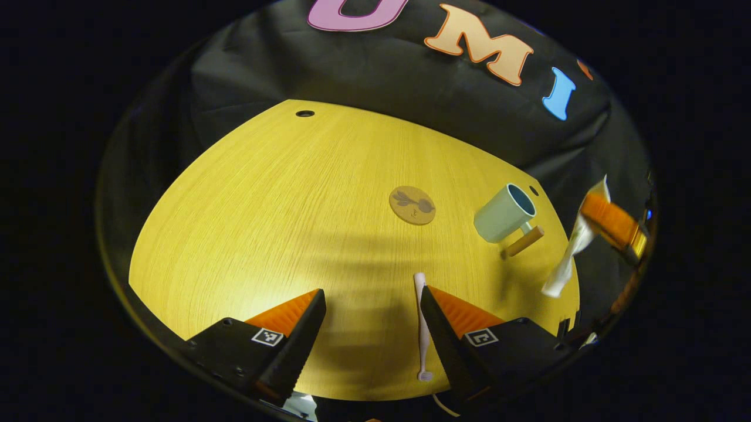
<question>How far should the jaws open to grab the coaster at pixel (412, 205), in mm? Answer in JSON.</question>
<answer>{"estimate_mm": 76}</answer>
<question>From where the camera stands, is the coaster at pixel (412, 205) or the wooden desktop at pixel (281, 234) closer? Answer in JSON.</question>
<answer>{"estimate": "wooden desktop"}</answer>
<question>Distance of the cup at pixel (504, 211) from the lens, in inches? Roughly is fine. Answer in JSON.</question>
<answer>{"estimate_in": 9}</answer>
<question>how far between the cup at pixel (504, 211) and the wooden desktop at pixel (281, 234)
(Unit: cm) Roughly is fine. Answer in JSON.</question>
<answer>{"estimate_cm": 31}</answer>
